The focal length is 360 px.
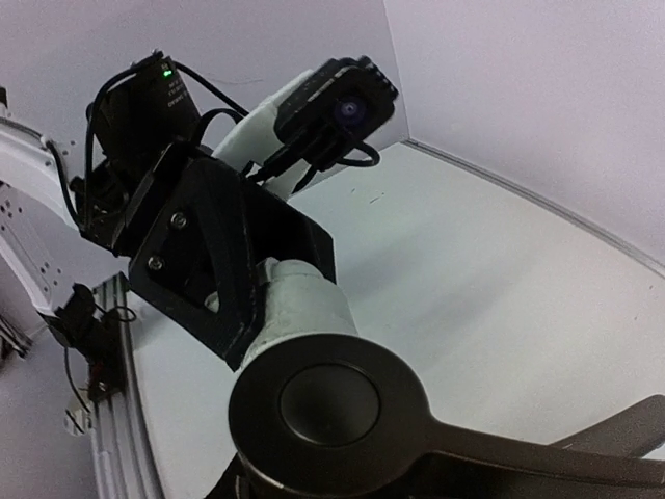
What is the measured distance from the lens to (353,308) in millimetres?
491

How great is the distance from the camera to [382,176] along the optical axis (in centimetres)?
73.0

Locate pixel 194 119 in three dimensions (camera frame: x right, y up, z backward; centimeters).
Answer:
(-8.3, 8.4, -20.9)

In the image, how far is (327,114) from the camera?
0.148m

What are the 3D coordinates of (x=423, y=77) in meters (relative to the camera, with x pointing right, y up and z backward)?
(0.215, 0.377, -0.701)

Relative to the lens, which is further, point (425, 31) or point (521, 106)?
point (425, 31)

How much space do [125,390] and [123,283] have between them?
0.913 feet

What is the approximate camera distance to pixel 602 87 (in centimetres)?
36.3

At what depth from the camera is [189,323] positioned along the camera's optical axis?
4.34 inches

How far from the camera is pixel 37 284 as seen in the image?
0.388 metres

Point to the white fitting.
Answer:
(301, 296)

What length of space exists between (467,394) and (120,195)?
0.381m

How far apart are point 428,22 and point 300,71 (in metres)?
0.277

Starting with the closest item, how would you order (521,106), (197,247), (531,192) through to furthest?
(197,247) → (521,106) → (531,192)

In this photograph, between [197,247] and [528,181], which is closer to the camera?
[197,247]

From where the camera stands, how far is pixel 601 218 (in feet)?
1.553

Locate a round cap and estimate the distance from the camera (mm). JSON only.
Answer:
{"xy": [327, 411], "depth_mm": 48}

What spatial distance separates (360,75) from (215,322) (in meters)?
0.113

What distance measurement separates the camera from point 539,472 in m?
0.037
